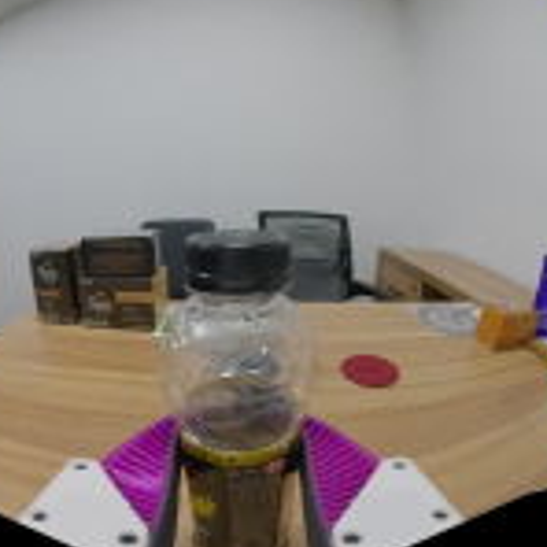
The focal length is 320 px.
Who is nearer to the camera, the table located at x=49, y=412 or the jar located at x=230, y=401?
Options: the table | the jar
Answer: the jar
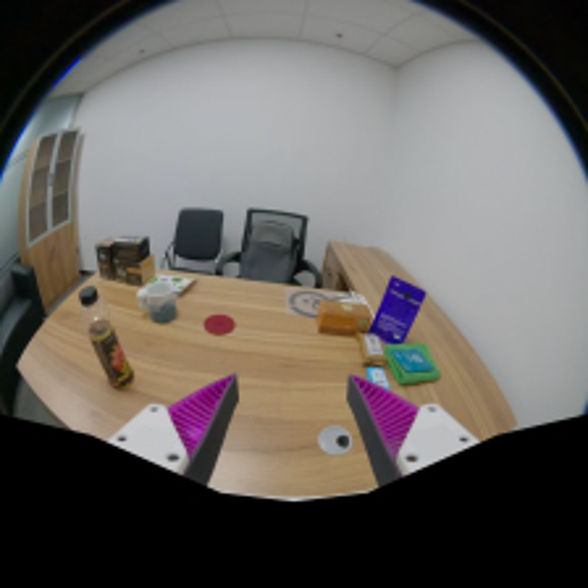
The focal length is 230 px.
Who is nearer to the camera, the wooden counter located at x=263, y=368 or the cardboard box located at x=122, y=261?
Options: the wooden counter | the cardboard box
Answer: the wooden counter
